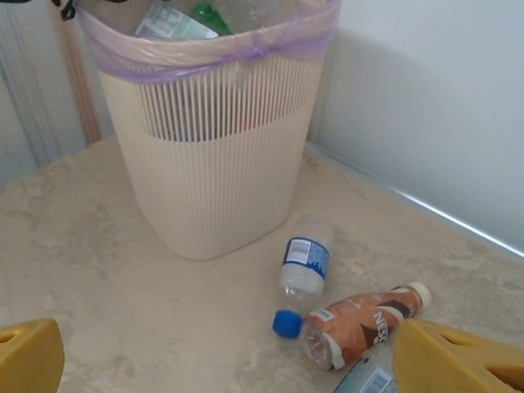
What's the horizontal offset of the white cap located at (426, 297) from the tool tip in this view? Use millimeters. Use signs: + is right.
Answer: +228
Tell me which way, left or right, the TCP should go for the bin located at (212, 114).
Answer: left
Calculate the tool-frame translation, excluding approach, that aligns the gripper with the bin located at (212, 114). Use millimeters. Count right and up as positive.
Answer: -17, -36
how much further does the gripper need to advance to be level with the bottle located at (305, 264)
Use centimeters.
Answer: 31.2
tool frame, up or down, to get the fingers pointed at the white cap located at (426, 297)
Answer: down
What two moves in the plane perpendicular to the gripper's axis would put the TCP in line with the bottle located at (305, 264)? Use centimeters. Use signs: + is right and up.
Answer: +8.9, -21.1
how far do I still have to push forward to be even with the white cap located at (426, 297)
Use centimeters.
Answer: 29.3
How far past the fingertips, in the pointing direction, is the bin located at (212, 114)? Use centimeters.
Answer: 31.9
